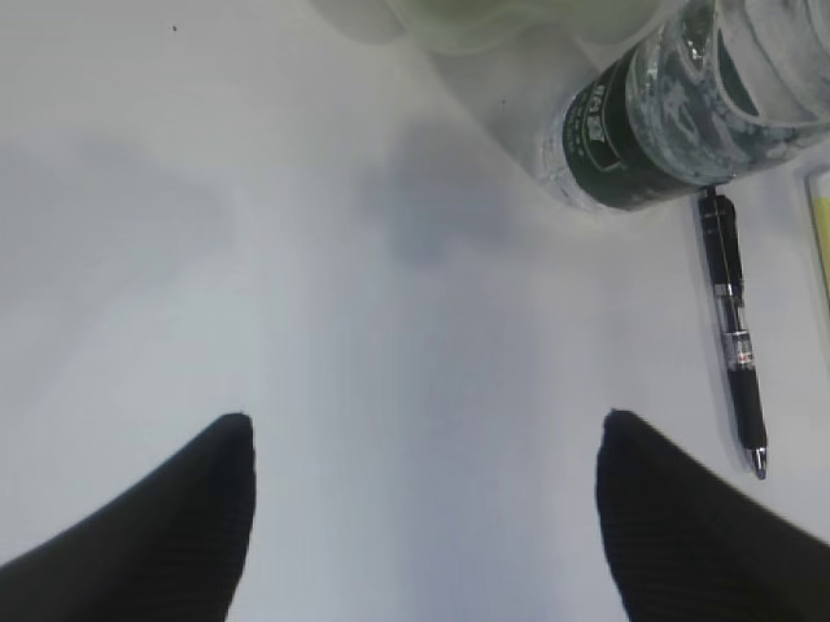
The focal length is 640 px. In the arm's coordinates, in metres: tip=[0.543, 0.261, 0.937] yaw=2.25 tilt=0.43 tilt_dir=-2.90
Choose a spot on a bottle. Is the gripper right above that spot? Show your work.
Bottle: at (675, 117)
Where the gripper would land: (351, 369)
Error right in the picture ≈ 0.088 m
Error up in the picture ≈ 0.086 m
Picture right, in the arm's axes = (cos(yaw), sin(yaw)) = (cos(2.25), sin(2.25)) = (-0.628, 0.778)
Picture up, in the arm's axes = (-sin(yaw), cos(yaw)) = (-0.778, -0.628)
Move = error right × picture right + error up × picture up = 0.088 × (-0.628, 0.778) + 0.086 × (-0.778, -0.628) = (-0.122, 0.014) m
Goal = tip + move = (0.543, 0.261) + (-0.122, 0.014) = (0.421, 0.275) m
Length of the move = √((-0.122)² + 0.014²) = 0.123 m
Lined up (within 0.02 m)? 0.123 ≥ 0.02, so no
